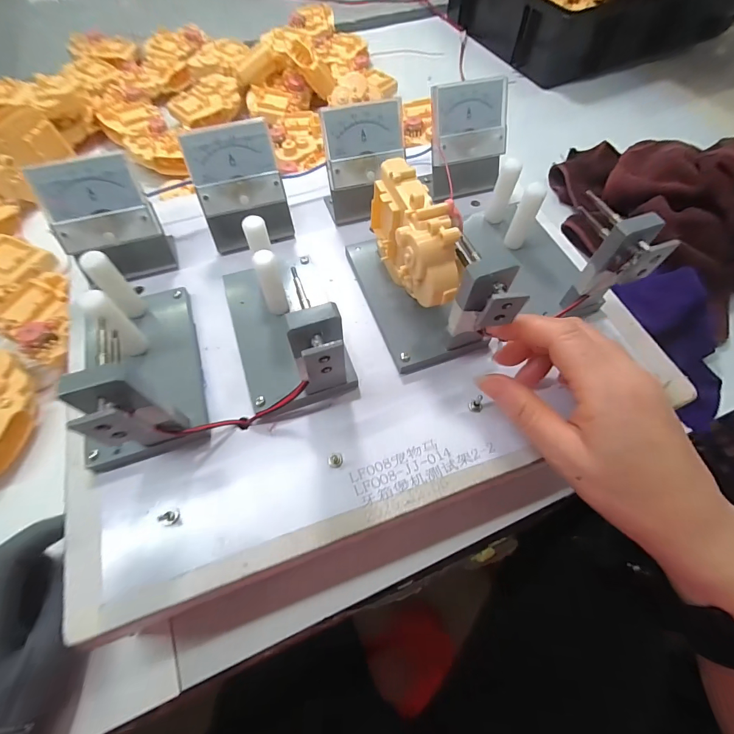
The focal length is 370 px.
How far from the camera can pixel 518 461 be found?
229mm

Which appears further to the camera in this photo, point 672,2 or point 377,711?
point 672,2

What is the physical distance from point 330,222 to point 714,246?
365mm

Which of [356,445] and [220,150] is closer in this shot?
[356,445]

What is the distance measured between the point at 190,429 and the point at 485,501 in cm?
21.6

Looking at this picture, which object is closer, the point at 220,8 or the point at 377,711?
the point at 377,711

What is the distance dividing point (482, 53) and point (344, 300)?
0.601 metres

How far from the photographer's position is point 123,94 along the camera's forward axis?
1.568ft

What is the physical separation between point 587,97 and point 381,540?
0.672 metres

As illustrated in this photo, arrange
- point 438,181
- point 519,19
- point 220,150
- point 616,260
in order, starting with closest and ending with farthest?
point 616,260, point 220,150, point 438,181, point 519,19

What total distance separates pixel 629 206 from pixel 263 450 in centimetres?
43.4

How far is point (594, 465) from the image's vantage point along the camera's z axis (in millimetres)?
188

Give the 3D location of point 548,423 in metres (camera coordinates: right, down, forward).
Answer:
(0.098, 0.031, 0.202)

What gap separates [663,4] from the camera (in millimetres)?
532

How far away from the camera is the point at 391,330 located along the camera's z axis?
0.266 metres

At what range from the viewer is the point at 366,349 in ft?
0.875

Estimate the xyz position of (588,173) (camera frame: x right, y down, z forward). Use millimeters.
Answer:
(254, -222, 425)

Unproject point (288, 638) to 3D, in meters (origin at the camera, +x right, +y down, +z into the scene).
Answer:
(-0.052, 0.181, 0.247)

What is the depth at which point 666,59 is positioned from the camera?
0.597 m

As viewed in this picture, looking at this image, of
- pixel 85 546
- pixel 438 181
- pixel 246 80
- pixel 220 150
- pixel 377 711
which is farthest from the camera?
pixel 246 80

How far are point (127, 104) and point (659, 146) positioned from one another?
0.646 metres

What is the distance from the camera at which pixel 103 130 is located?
0.468 m

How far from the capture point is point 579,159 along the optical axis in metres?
0.454
